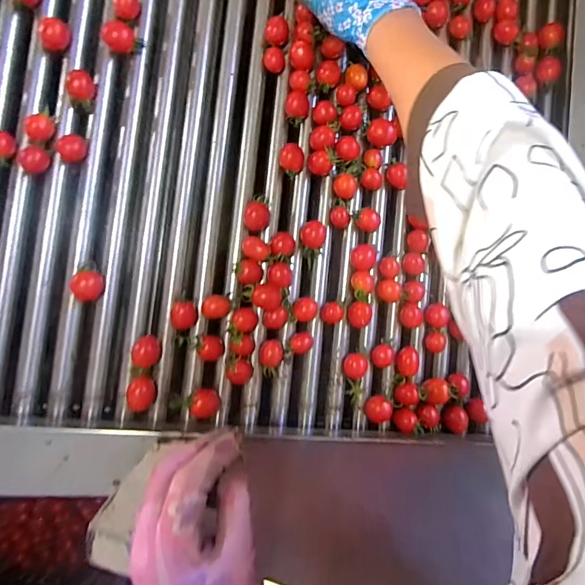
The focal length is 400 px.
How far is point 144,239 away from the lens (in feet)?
1.411

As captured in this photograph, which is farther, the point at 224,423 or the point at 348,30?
the point at 224,423

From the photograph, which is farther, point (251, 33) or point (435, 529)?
point (251, 33)

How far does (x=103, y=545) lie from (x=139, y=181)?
0.323 metres

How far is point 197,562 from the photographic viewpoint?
24.8 cm

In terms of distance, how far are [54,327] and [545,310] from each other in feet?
1.408

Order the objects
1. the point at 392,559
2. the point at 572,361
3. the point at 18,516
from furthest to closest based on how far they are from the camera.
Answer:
the point at 18,516 → the point at 392,559 → the point at 572,361

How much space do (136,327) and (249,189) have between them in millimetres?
188

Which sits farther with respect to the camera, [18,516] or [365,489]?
[18,516]

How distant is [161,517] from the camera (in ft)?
0.825

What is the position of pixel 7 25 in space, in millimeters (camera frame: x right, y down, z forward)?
(-285, -270, 401)

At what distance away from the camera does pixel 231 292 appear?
0.439m

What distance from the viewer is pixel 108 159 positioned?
42.0 cm

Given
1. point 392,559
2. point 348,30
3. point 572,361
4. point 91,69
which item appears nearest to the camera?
point 572,361

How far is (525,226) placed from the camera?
0.685ft

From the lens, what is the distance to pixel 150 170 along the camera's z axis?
432 mm

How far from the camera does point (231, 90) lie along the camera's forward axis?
0.436m

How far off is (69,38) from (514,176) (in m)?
0.444

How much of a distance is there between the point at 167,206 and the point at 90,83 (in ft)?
0.468

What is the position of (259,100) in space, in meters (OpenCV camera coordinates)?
(-0.037, -0.220, 0.440)

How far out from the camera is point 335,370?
458 millimetres

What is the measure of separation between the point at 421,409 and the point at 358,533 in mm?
163

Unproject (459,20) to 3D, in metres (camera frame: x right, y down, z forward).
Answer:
(0.203, -0.333, 0.446)
